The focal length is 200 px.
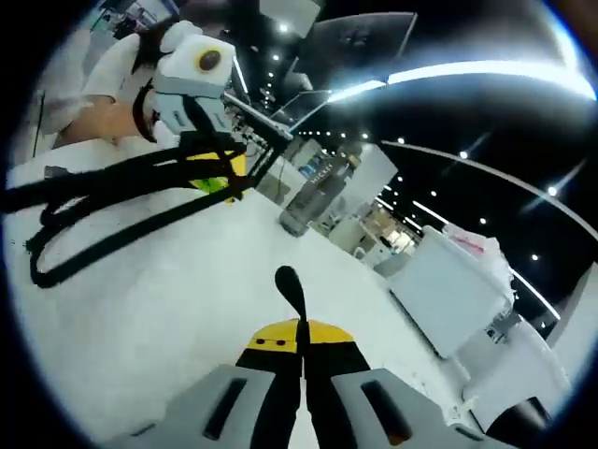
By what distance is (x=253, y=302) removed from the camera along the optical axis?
179 millimetres

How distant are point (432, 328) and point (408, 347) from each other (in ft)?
0.653

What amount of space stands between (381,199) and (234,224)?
5601 millimetres

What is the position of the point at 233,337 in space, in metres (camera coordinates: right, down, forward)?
(-0.059, 0.087, 0.127)

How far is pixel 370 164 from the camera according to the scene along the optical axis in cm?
470.2

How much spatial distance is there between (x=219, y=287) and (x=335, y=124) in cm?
575.4

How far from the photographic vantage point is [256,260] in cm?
24.9

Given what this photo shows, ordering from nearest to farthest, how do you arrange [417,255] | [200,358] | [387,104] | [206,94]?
[200,358]
[206,94]
[417,255]
[387,104]

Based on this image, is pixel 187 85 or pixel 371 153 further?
pixel 371 153

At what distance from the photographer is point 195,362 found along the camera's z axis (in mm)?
86

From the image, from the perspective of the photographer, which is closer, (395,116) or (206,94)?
(206,94)

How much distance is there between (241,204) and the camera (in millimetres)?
368

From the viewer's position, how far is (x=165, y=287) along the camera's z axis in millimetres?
115

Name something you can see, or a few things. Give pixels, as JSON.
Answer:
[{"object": "black Velcro strap", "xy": [290, 285]}]

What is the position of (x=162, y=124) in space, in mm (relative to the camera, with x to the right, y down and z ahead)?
(-118, -80, 110)

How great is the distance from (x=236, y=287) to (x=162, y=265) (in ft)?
0.254

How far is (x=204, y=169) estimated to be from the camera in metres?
0.122

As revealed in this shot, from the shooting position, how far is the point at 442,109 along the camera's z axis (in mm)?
2093
